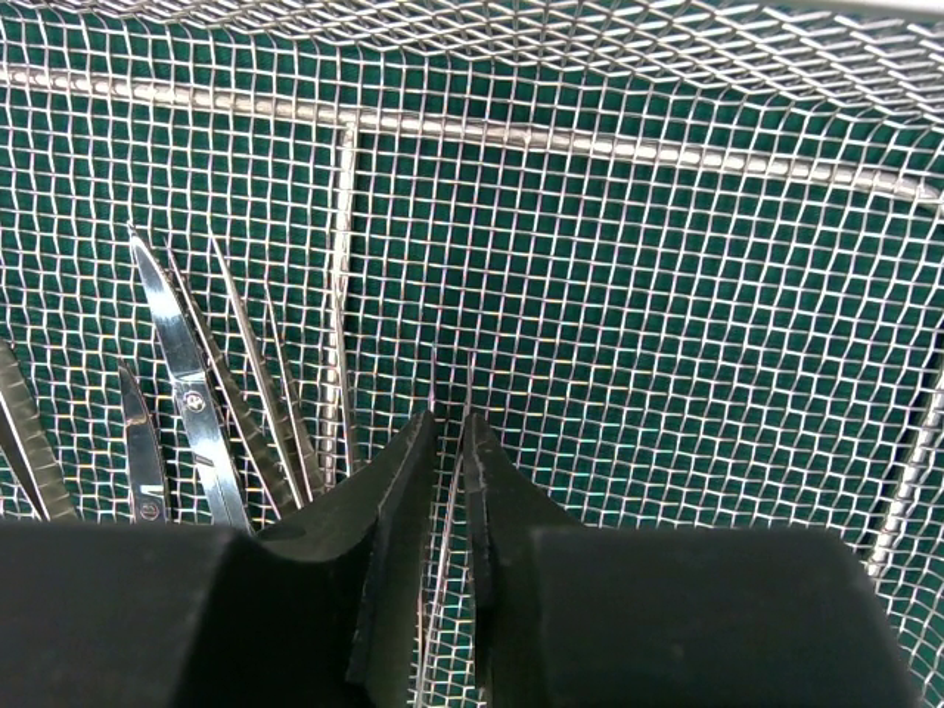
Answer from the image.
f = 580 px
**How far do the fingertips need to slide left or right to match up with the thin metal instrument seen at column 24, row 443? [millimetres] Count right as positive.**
-121

